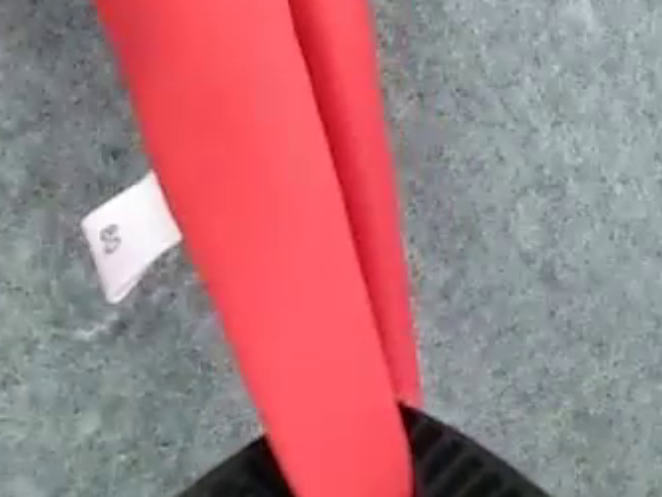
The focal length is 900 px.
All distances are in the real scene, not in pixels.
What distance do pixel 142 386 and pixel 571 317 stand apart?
0.15 metres

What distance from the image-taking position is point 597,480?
328 mm

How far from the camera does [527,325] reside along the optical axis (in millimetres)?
307

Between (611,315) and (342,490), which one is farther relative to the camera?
(611,315)

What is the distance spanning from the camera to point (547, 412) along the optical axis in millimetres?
315

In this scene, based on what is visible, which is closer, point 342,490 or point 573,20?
point 342,490

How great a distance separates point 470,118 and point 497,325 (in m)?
0.07

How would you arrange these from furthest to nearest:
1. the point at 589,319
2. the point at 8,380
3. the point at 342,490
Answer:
the point at 589,319 > the point at 8,380 > the point at 342,490

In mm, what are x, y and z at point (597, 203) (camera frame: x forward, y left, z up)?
(307, -92, 16)

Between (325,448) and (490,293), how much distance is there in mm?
194

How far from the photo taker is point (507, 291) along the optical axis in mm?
302

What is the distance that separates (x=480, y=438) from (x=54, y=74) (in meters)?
0.17

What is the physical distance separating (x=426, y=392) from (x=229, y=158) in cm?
19.8

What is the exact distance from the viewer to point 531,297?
0.30 meters

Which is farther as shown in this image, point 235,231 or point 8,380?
point 8,380

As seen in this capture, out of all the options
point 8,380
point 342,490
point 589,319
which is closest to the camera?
point 342,490

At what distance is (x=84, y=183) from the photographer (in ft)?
0.84

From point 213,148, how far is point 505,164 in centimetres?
19.4

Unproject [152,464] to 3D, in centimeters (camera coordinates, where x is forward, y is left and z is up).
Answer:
(27.2, 5.3, -6.4)

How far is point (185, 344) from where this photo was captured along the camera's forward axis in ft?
0.89

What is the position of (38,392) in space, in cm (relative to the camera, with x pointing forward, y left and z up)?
(25.9, 8.0, -4.0)

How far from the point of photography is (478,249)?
0.30 metres

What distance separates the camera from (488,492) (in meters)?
0.11
